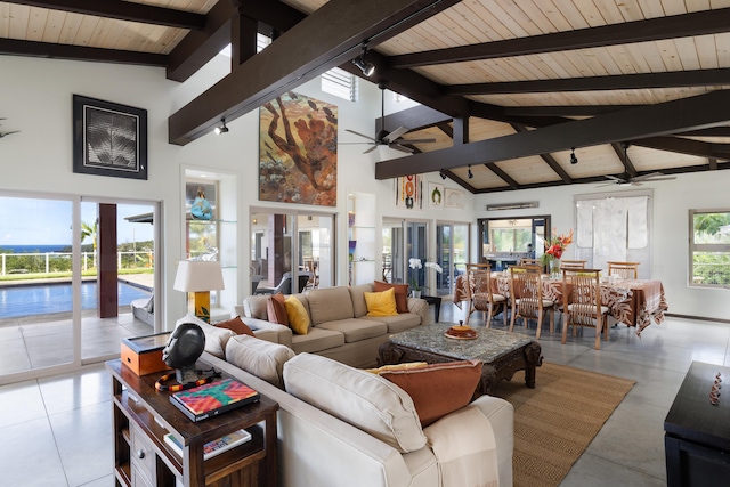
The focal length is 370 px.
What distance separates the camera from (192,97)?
4.82 m

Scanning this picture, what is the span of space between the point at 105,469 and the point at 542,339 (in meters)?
5.20

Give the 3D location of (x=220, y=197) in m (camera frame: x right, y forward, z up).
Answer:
(-2.12, 5.50, 0.67)

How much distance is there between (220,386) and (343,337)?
96.6 inches

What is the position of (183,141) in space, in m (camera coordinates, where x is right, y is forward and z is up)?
(-2.23, 4.59, 1.25)

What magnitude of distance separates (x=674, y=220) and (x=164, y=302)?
8783 mm

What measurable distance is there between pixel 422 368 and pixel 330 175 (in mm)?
5218

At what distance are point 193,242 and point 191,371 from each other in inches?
144

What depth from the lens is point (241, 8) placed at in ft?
10.4

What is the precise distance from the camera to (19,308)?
12.8 ft

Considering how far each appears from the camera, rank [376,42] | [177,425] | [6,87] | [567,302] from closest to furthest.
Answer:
1. [177,425]
2. [376,42]
3. [6,87]
4. [567,302]

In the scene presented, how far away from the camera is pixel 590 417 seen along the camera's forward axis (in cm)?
300

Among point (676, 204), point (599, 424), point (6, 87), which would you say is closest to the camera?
point (599, 424)

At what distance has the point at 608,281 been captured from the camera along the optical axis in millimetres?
5637

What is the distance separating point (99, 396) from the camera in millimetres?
3430

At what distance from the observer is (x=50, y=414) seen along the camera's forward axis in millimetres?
3055

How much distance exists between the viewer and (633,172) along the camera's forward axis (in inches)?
289

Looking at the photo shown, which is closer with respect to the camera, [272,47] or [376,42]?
[376,42]

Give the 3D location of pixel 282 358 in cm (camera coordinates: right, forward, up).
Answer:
(-42, 190, -59)

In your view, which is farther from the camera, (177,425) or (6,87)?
(6,87)

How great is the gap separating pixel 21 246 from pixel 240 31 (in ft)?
10.4

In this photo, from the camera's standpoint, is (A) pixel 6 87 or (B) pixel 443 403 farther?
(A) pixel 6 87

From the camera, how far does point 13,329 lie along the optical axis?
3.84m
